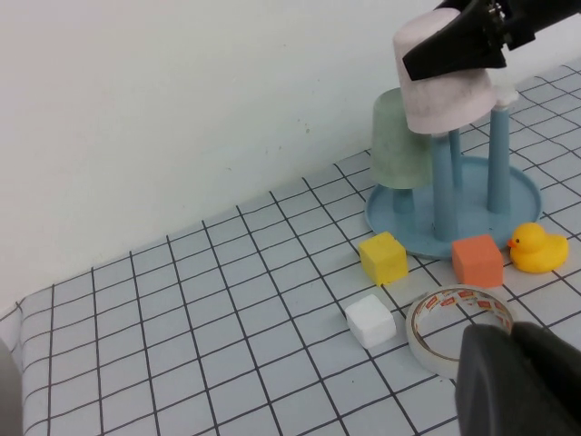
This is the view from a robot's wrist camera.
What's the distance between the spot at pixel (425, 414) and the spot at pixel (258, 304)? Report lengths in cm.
19.8
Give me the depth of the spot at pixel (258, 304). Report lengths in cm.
55.3
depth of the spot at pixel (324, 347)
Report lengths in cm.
49.4
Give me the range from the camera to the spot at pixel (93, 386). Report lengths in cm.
51.1
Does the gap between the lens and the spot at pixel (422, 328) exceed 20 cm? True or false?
true
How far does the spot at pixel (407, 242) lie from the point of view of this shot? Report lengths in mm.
579
